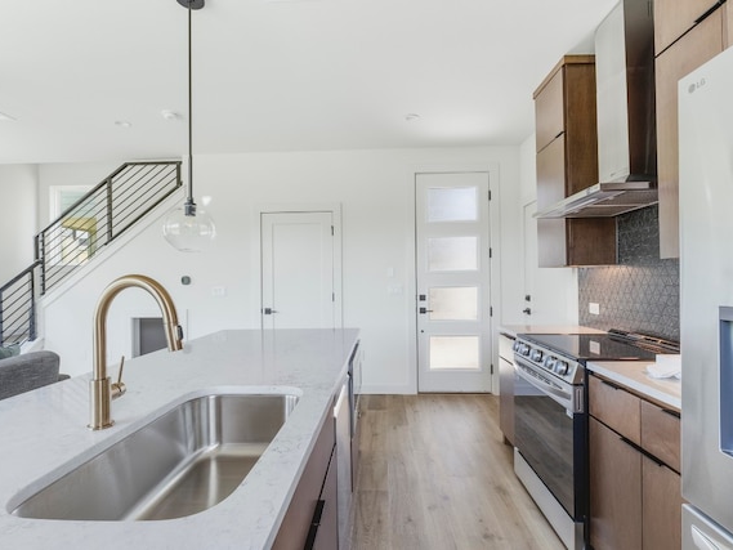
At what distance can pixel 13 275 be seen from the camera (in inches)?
210

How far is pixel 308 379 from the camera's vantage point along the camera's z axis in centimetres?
136

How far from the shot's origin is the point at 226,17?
2061mm

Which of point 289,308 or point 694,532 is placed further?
point 289,308

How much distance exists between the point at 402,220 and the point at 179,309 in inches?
107

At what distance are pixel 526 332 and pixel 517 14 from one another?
1821 millimetres

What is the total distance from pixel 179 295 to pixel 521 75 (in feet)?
13.0

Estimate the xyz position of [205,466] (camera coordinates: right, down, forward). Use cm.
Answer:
(-51, 61, 122)

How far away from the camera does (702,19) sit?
1381 mm

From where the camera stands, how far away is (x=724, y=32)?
1275mm

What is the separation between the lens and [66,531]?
0.55 metres

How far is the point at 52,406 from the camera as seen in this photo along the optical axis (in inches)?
42.3

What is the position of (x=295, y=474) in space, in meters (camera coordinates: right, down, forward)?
(-0.13, 0.38, 0.73)

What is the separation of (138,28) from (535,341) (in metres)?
2.85

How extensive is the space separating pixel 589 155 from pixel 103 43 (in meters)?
2.97

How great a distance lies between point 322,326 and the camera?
419 centimetres

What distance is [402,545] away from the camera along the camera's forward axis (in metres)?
1.86

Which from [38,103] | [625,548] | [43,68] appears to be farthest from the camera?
[38,103]

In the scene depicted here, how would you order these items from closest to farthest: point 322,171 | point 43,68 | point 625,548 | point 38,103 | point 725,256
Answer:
point 725,256 < point 625,548 < point 43,68 < point 38,103 < point 322,171

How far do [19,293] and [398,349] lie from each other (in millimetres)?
5436

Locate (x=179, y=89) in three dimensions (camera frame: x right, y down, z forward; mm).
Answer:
(-1388, -1378, 2833)

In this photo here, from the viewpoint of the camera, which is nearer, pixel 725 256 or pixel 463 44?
pixel 725 256

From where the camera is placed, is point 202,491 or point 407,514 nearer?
point 202,491
